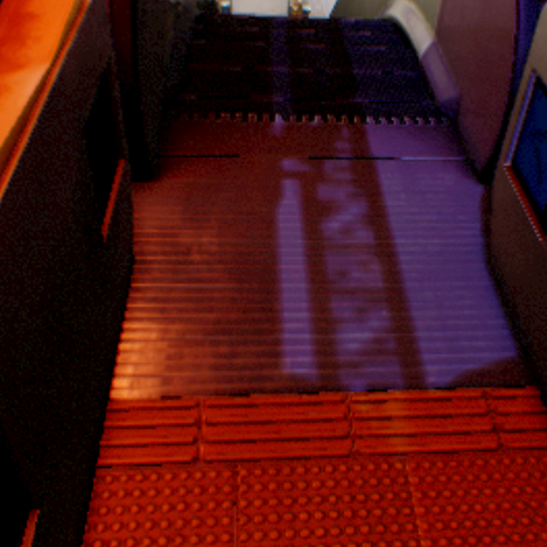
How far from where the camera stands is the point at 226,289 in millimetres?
2599

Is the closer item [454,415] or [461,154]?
[454,415]

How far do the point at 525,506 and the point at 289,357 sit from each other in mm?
905

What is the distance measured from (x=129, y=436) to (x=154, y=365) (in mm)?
280

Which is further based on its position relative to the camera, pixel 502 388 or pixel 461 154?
pixel 461 154

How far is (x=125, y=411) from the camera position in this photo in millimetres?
2202

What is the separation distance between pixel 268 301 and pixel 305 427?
1.88ft

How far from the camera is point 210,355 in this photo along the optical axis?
237 cm

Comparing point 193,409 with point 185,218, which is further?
point 185,218

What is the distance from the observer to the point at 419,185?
3.10 metres

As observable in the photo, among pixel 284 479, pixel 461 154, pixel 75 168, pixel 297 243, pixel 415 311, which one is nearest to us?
pixel 75 168

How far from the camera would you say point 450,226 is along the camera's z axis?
9.47ft

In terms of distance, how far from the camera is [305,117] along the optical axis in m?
3.54

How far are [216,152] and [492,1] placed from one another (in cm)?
147

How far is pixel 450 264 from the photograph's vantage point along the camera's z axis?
8.91 feet

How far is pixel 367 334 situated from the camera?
8.01 ft

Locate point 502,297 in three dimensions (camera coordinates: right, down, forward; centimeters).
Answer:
(92, 9, 256)

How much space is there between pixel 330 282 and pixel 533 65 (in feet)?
3.62

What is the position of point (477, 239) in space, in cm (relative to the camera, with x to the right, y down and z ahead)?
(91, -15, 283)

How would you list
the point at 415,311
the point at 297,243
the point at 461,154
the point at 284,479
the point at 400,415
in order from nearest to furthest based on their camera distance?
the point at 284,479 < the point at 400,415 < the point at 415,311 < the point at 297,243 < the point at 461,154

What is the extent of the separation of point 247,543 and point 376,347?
2.74 ft

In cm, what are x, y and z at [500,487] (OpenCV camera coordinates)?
(70, 66, 200)

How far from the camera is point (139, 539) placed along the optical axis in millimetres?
1901
